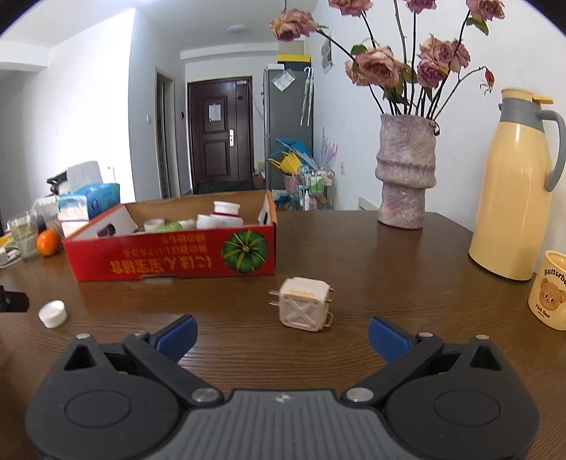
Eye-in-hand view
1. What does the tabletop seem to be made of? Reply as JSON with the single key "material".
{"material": "wood"}
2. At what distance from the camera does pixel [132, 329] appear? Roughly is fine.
240 mm
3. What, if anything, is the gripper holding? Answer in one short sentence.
The gripper is not holding anything.
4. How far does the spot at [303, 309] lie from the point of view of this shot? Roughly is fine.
240 mm
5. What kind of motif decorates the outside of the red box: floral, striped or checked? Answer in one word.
Floral
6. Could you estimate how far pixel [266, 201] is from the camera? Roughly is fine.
477 mm
